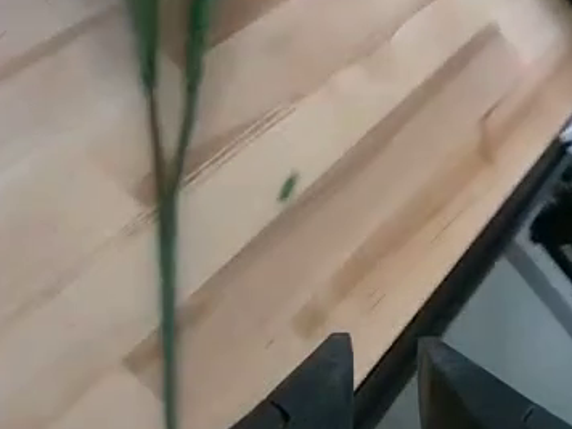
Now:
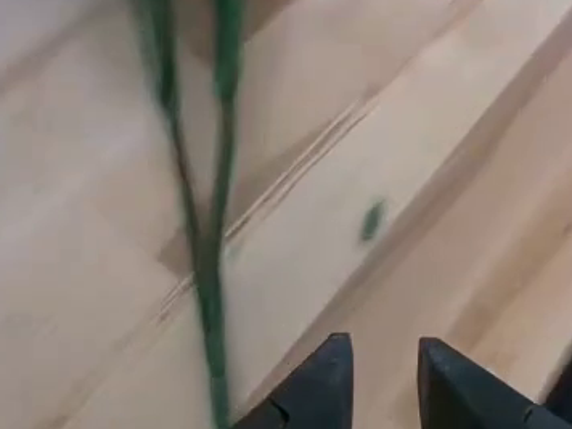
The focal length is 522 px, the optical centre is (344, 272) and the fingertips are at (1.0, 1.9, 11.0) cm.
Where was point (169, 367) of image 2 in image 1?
[132, 268]
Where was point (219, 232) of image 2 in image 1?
[178, 177]
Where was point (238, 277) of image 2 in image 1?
[188, 212]
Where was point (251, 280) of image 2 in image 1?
[197, 216]
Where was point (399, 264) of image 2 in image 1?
[306, 220]
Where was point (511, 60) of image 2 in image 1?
[401, 88]
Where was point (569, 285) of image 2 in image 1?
[433, 251]
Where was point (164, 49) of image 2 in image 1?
[149, 48]
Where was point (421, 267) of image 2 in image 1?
[322, 224]
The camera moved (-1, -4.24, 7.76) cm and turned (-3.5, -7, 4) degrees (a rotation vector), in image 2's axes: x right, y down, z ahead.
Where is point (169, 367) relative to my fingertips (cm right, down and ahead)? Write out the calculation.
Match in image 1: (132, 268)
Lens distortion: small
With the camera's turn undone = (132, 268) rotated by (3.5, 7, -4) degrees = (202, 249)
Shift in y = 249 - 367 = -118 px
Pixels from centre = 249 - 272 = -23 px
Depth = (focal length × move down - pixels from centre × move ahead) / shift = (522 × (-4.24) - (-23) × 7.76) / (-118) = (-2213.28 - (-178.48)) / (-118) = -2034.8 / (-118) = 17.2 cm
Right of the camera = (x - centre x) × depth / focal length = (169 - 344) × 17.2 / 522 = -5.8 cm
Down from the camera = (y - centre y) × depth / focal length = (367 - 272) × 17.2 / 522 = 3.1 cm
From the fingertips = (right, down, depth) - fingertips = (-5.8, 3.1, 17.2) - (1.0, 1.9, 11.0) = (-6.8, 1.2, 6.2) cm
Would closing now pinch that exact spot? no
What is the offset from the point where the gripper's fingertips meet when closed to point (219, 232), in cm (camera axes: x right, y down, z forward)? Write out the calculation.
Match in image 1: (178, 177)
Lens distortion: small
With the camera's turn undone = (178, 177) rotated by (3.5, 7, -4) degrees = (237, 157)
Shift in y = 157 - 232 = -75 px
Pixels from centre = 157 - 272 = -115 px
Depth = (focal length × move down - pixels from centre × move ahead) / shift = (522 × (-4.24) - (-115) × 7.76) / (-75) = (-2213.28 - (-892.4)) / (-75) = -1320.88 / (-75) = 17.6 cm
Right of the camera = (x - centre x) × depth / focal length = (219 - 344) × 17.6 / 522 = -4.2 cm
Down from the camera = (y - centre y) × depth / focal length = (232 - 272) × 17.6 / 522 = -1.3 cm
From the fingertips = (right, down, depth) - fingertips = (-4.2, -1.3, 17.6) - (1.0, 1.9, 11.0) = (-5.2, -3.2, 6.6) cm
Would closing now pinch that exact spot? no
